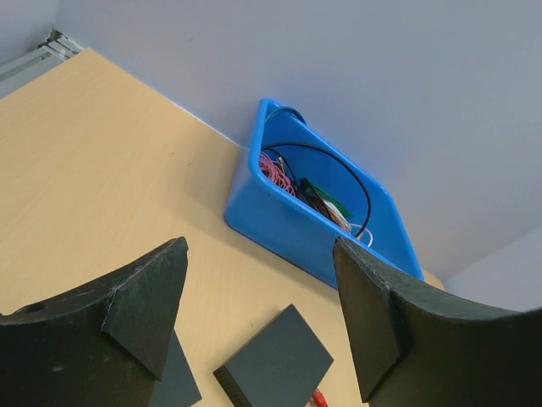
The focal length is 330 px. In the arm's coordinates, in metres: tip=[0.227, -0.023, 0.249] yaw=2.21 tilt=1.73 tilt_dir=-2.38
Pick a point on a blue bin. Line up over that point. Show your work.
Blue bin: pixel (262, 211)
Spot straight below the gripper: below the image
Gap right in the image ≈ 0.120 m
Gap up in the image ≈ 0.276 m
Image right, in the arm's axes = (cos(yaw), sin(yaw)) = (cos(2.21), sin(2.21)) = (-0.597, 0.803)
Image up, in the arm's axes = (-sin(yaw), cos(yaw)) = (-0.803, -0.597)
Move = gap right * image right + gap up * image up = 0.120 * (-0.597, 0.803) + 0.276 * (-0.803, -0.597) = (-0.293, -0.068) m
New position = tip + move = (0.227, -0.023) + (-0.293, -0.068) = (-0.066, -0.091) m
Distance to move = sqrt((-0.293)^2 + (-0.068)^2) = 0.301 m
Lined up already (within 0.02 m)? 0.301 >= 0.02, so no
